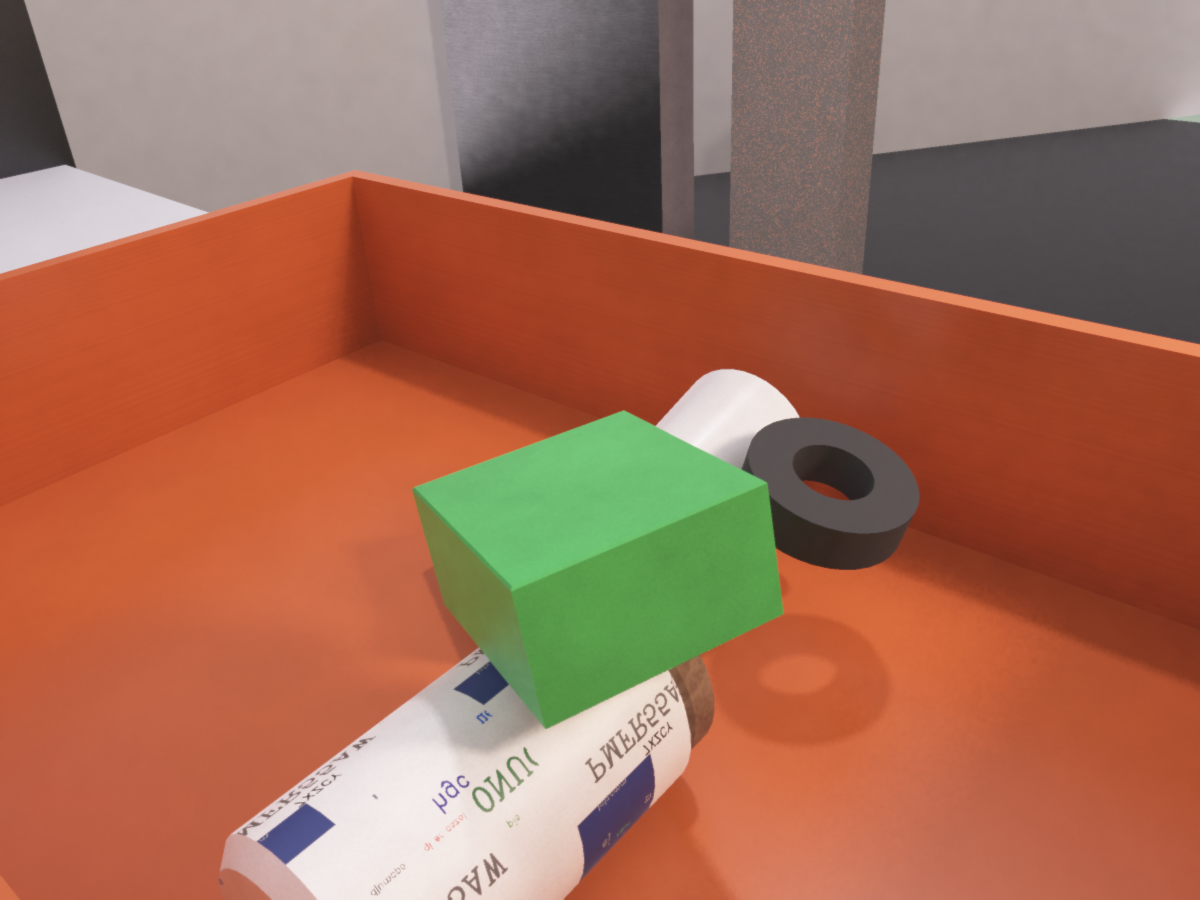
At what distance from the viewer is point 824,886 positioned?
0.319 metres

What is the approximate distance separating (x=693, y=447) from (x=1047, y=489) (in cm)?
20.1

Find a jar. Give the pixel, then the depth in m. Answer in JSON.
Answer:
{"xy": [472, 795], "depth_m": 0.269}

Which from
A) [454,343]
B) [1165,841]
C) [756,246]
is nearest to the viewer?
[1165,841]

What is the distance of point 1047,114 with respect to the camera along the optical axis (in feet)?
12.937

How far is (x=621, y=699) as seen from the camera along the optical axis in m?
0.304

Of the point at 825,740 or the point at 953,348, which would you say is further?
the point at 953,348

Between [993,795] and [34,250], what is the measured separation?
3.132 feet

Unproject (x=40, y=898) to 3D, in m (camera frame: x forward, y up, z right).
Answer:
(0.330, -0.148, -0.184)

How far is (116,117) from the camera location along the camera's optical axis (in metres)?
3.131

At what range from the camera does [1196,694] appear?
0.382 metres

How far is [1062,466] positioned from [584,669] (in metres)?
0.254

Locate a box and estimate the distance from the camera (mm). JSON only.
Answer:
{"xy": [600, 559], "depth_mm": 265}

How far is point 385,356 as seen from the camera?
0.690 meters

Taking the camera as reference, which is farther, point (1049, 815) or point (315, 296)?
point (315, 296)

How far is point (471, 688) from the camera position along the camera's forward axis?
0.297 meters

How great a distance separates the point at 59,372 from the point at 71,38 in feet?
9.896

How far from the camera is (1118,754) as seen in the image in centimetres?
35.9

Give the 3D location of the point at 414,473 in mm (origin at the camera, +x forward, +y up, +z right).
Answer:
(553, -13, -102)
